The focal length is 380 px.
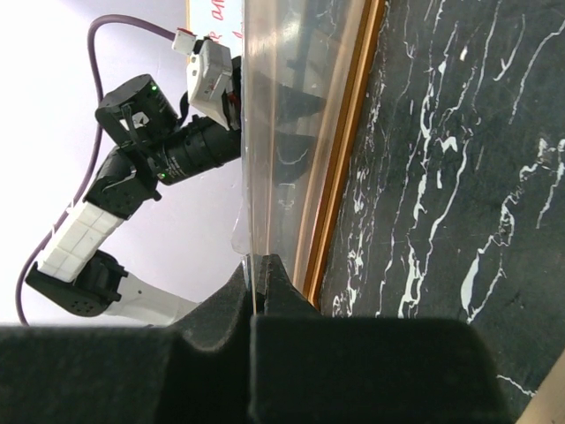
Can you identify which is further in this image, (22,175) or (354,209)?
(22,175)

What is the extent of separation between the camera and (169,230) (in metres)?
1.022

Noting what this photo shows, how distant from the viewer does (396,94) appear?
0.951 feet

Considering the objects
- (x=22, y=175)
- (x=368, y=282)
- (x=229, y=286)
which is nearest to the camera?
(x=229, y=286)

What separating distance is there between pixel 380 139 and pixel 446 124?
0.327ft

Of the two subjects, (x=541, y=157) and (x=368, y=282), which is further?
(x=368, y=282)

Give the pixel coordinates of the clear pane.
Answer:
[254, 177]

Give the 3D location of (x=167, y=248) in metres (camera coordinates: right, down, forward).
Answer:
(-0.314, 0.100, 1.038)

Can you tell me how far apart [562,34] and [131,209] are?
0.440 m

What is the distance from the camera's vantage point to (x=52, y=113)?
90.0cm

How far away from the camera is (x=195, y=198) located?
99.6 cm

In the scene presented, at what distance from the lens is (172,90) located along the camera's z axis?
90.6cm

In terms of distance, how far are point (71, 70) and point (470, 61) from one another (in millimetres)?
924

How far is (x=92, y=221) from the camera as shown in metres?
0.484

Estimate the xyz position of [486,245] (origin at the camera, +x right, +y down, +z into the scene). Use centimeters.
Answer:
(9.2, 1.5, 17.2)

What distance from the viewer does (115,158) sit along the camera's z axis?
43.9 cm

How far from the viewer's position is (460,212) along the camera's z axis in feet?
0.640

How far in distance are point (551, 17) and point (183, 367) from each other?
0.182m
